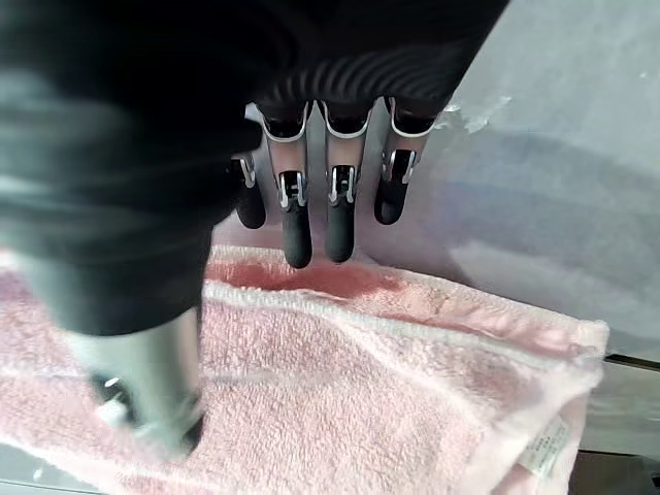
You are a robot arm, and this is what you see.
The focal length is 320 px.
Q: How far off is the point at (498,289) from the point at (87,293), in m?
A: About 0.229 m
Q: What's the straight distance from the point at (483,159) over to the point at (502,65), in m?
A: About 0.041 m
Q: Which is at a greater distance from the camera, the point at (240,269) or the point at (502,65)?
A: The point at (240,269)
Q: Need depth of the point at (483,159) from the camera. In m, please.
A: About 0.158 m
Q: 0.12 m: is the point at (498,289) farther than that from the camera?
A: Yes
Q: Is the separation between the point at (87,293) and the camera under 0.12 m?
A: Yes
